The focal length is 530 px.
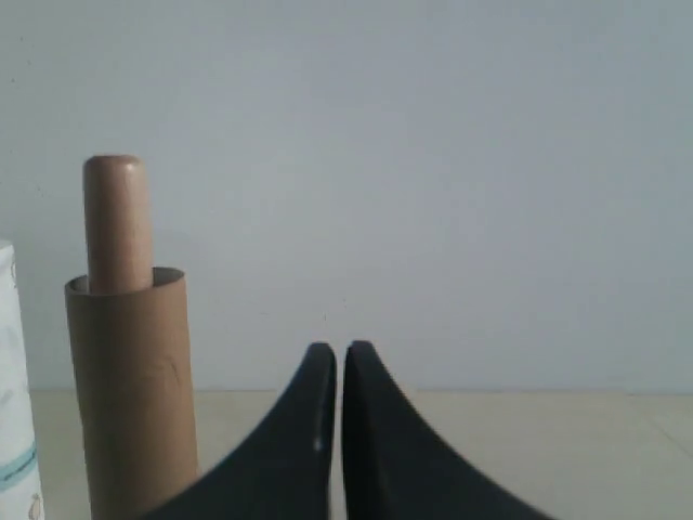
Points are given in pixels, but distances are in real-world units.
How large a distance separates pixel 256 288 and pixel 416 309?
20.2cm

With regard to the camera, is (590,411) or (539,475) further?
(590,411)

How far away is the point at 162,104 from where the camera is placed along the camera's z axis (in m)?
0.610

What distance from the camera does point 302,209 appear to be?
638mm

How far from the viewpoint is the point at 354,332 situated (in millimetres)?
679

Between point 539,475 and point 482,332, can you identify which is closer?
point 539,475

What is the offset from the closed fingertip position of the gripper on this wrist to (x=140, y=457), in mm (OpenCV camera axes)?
(-87, 62, 111)

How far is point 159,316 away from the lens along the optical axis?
230mm

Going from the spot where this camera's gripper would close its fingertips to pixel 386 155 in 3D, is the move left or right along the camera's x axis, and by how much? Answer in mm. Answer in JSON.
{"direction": "right", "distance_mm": 49}

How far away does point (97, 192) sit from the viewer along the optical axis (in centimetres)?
21.6

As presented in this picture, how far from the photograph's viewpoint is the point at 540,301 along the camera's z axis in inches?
26.18

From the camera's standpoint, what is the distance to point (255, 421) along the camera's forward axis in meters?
0.629

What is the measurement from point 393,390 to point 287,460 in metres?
0.028

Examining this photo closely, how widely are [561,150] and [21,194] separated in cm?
63.6

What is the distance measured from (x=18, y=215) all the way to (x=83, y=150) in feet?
0.385

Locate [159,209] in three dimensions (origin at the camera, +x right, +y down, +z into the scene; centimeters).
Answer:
(-22.1, -3.4, 64.1)

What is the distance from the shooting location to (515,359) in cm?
68.5

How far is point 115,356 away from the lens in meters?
0.223

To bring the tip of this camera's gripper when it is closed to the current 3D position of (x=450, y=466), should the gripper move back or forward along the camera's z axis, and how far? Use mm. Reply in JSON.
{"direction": "back", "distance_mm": 49}

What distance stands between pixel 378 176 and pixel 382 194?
2.3 cm

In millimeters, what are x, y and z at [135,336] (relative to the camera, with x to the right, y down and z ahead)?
(-87, 41, 225)

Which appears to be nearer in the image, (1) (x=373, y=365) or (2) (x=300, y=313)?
(1) (x=373, y=365)

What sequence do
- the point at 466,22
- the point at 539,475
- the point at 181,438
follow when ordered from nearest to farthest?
the point at 181,438, the point at 539,475, the point at 466,22

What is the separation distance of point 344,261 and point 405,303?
0.094 metres

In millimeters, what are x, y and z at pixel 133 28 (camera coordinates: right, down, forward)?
(-230, -228, 587)

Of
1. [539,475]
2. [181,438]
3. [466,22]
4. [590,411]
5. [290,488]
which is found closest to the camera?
[290,488]

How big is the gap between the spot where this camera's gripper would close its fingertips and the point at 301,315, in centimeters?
56.1
